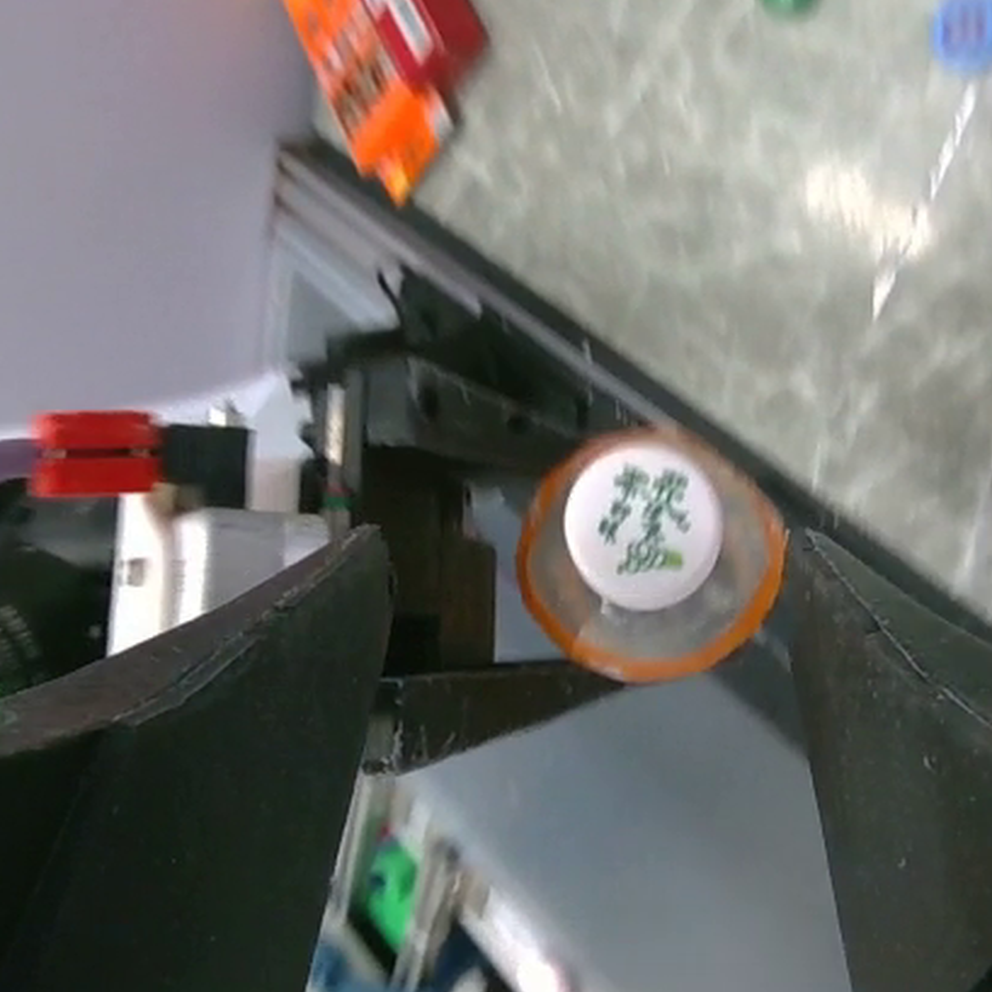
1. Would the white cap near (643, 512) make it through a 0.64 in-wide passage? Write 1 for yes and 0 for no.
0
2. Distance of the blue cap near (973, 20) relative to the white cap near (643, 512)? Give it in inches. Reply in plain English.
12.4 in or so.
3. distance camera the white cap near (643, 512)
Give it in inches. Reply in plain English.
I'd say 7.6 in.
4. What distance is the blue cap near (973, 20) from the camera at? Give it in inches. Reply in plain English.
It's roughly 15.7 in from the lens.
